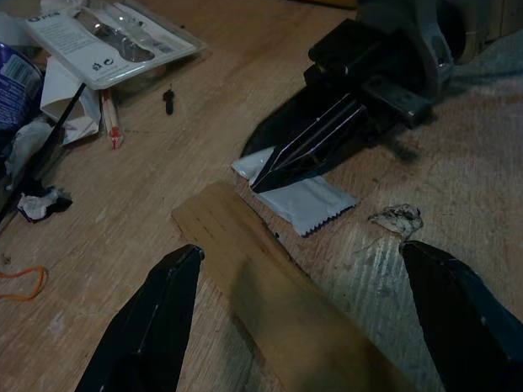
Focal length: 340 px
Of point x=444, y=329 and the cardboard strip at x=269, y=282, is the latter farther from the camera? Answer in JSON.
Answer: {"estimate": true}
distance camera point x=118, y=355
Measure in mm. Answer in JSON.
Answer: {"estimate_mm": 62}
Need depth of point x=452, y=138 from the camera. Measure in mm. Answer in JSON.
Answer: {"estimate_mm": 220}
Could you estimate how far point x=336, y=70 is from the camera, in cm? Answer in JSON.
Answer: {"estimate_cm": 18.0}
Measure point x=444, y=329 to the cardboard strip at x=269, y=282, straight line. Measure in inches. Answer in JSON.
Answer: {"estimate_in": 3.8}
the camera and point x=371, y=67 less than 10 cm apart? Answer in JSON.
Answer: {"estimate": false}
